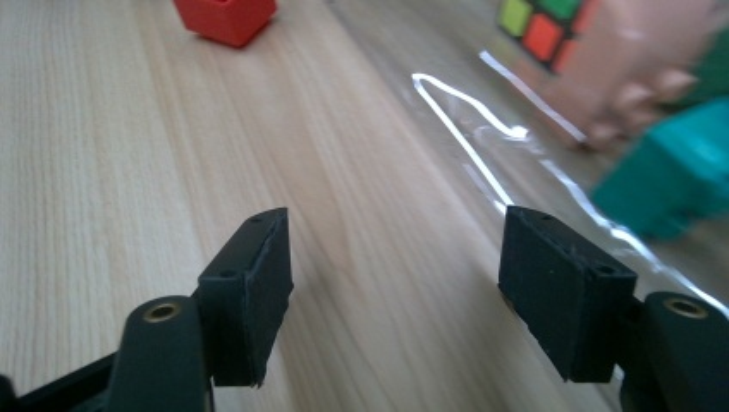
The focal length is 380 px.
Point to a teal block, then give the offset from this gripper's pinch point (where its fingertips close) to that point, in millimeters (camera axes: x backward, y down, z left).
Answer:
[679, 177], offset (18, -14, -72)

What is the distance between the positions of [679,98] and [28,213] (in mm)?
217

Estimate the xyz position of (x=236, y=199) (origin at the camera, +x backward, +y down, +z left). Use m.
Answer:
(-0.127, -0.002, 0.043)

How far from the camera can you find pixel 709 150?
91 mm

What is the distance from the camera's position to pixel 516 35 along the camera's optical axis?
16.2 centimetres

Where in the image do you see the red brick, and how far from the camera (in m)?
(224, 19), 0.154 m

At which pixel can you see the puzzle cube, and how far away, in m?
(540,26), 0.149 m

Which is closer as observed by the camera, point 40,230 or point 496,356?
point 496,356

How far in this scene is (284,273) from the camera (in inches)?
3.40

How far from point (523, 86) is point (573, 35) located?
2.4cm

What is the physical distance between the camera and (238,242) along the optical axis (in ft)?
0.244

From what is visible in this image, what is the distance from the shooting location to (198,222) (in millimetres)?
123

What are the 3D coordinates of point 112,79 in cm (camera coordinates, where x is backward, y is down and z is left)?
(-16.1, -5.5, 10.9)

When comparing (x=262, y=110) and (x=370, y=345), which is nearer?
(x=370, y=345)

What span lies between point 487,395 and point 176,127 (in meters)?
0.140

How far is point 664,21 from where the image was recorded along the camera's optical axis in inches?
3.96

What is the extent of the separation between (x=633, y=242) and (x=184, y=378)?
4.94 inches

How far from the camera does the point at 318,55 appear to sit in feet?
0.540

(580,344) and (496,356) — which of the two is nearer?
(580,344)

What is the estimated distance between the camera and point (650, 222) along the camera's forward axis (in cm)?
10.7
